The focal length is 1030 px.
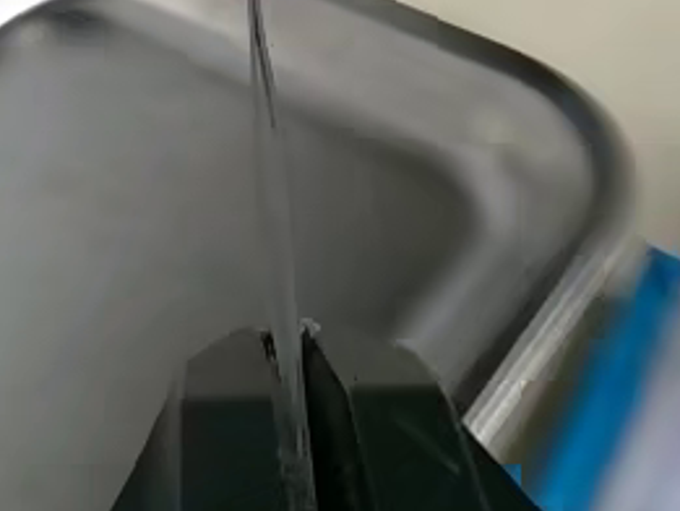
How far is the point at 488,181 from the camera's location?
0.26 meters

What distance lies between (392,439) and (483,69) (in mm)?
204

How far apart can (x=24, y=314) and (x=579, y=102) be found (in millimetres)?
139

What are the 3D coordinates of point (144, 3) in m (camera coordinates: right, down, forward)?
(-0.058, -0.074, 0.299)

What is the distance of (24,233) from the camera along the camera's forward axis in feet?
0.79

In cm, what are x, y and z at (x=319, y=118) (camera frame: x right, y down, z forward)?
(-0.6, -3.6, 27.2)

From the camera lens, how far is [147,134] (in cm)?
26.5

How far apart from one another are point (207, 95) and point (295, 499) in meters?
0.22

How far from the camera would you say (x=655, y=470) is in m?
0.20

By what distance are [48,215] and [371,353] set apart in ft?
0.58

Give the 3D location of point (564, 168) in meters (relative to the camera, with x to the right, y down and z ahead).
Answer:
(0.052, -0.021, 0.252)

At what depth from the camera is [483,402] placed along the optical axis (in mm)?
204

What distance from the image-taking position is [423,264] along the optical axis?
238mm

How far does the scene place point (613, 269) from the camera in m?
0.23

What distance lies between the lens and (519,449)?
0.684 feet

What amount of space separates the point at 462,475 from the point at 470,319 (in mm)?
156

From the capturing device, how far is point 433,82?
0.889ft
